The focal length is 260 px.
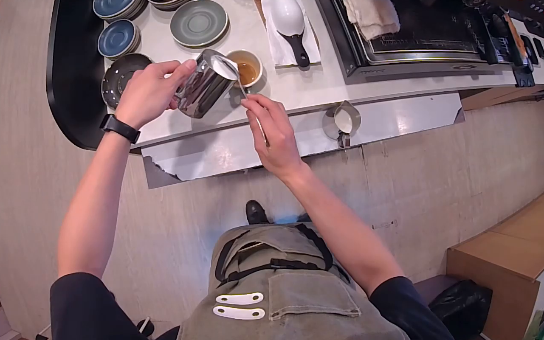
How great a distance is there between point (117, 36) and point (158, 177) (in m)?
0.392

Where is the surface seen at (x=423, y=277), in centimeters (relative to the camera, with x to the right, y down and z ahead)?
(106.4, 71.3, 146.2)

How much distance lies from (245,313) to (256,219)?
1135 mm

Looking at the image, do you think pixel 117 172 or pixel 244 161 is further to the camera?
pixel 244 161

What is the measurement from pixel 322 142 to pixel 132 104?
0.466 metres

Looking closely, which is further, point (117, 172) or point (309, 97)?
point (309, 97)

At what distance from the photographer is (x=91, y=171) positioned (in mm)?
274

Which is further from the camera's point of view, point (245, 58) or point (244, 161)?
point (244, 161)

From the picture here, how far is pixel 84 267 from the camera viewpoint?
0.262 meters

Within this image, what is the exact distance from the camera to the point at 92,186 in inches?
10.69

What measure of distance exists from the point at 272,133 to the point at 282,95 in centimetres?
19.0

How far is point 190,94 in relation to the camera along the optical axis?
1.445 ft

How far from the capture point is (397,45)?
1.475ft

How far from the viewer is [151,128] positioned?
562mm

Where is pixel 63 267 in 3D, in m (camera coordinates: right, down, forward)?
(-0.272, 0.134, 0.248)

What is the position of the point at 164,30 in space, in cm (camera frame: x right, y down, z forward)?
(-25.8, -35.9, 55.4)

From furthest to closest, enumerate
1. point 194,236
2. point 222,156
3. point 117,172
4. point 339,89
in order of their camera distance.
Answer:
point 194,236 → point 222,156 → point 339,89 → point 117,172

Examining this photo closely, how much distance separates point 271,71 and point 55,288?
22.86 inches

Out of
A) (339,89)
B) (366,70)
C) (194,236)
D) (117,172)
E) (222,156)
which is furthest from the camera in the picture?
(194,236)

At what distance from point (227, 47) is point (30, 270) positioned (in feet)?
7.315

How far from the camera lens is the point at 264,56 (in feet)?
1.851

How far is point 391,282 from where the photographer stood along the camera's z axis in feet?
1.103

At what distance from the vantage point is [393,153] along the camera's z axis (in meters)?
1.499
